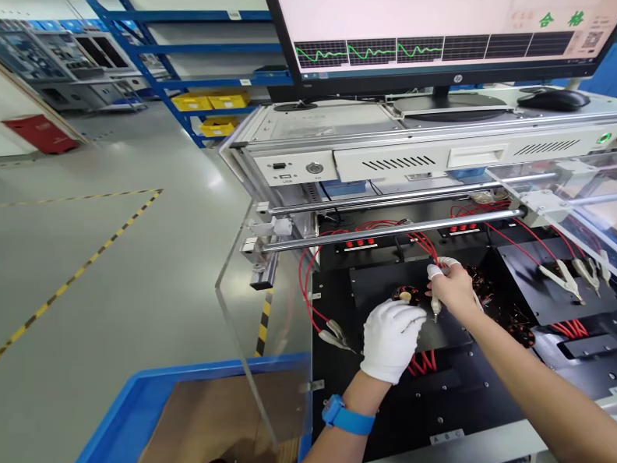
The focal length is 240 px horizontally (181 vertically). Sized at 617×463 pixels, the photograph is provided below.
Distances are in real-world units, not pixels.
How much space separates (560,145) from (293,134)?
0.419 m

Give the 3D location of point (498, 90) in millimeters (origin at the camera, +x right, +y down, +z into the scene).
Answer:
(390, -401, 405)

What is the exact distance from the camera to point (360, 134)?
1.090ft

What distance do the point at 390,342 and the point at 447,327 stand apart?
0.479ft

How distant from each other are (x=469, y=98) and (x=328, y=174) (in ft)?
1.106

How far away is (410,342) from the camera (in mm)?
327

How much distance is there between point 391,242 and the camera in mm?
635

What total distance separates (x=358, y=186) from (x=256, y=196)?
1.936 ft

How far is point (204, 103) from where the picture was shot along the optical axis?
323.7cm

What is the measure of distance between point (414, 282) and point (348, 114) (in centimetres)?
42.3

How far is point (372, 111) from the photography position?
0.410 metres

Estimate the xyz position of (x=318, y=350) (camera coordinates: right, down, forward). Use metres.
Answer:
(0.023, 0.299, 0.503)

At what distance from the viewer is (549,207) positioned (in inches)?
9.28

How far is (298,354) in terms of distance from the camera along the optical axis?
502 millimetres

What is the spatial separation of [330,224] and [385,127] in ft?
1.601

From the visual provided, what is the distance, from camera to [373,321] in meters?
0.358

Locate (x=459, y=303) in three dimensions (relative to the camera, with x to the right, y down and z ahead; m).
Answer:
(0.196, 0.131, 0.292)

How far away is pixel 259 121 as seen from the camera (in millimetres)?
440
